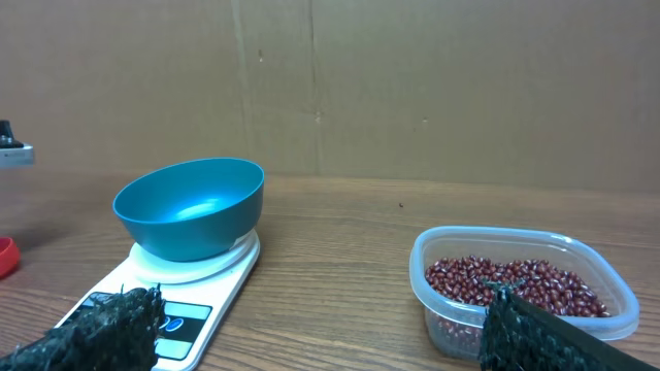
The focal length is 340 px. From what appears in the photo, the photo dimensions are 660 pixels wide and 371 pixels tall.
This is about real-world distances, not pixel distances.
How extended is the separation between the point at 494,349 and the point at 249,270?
1.056 ft

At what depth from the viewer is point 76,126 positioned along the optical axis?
74.6 cm

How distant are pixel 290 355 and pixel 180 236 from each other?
0.500 feet

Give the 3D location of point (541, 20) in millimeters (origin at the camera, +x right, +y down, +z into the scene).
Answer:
(307, -235, 475)

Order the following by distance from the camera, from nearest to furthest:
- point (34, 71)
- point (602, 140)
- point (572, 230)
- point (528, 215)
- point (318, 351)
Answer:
1. point (318, 351)
2. point (572, 230)
3. point (528, 215)
4. point (602, 140)
5. point (34, 71)

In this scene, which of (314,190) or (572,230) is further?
(314,190)

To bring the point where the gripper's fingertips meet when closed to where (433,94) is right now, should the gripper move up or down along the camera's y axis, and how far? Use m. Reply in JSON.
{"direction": "up", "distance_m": 0.182}

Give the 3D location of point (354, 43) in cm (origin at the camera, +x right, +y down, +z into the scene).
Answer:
(4.4, -23.0, 54.7)

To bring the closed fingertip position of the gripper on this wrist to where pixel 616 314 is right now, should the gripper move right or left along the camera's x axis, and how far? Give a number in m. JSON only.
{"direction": "right", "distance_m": 0.212}

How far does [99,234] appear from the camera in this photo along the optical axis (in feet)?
1.629

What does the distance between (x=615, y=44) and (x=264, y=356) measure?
0.601 metres

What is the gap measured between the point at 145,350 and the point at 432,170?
1.861 ft

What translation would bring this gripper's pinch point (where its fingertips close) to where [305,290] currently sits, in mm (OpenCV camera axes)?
(-24, 82, 274)

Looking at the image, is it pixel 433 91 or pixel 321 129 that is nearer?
pixel 433 91

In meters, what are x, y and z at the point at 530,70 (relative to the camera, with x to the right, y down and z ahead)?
(0.308, -0.172, 0.503)

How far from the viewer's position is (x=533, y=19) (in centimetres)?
47.6

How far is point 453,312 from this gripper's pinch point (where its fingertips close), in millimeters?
184

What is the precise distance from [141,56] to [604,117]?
0.807 meters

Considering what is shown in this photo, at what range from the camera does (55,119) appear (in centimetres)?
75.2

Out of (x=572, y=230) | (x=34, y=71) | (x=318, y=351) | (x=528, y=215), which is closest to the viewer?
(x=318, y=351)

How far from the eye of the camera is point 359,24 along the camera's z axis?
1.754 feet

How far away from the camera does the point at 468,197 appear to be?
543 mm

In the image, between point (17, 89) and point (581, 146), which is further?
point (17, 89)

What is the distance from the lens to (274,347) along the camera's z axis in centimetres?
30.2

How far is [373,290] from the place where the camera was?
0.363 m

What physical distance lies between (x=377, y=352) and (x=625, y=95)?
1.704 ft

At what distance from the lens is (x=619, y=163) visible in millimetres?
524
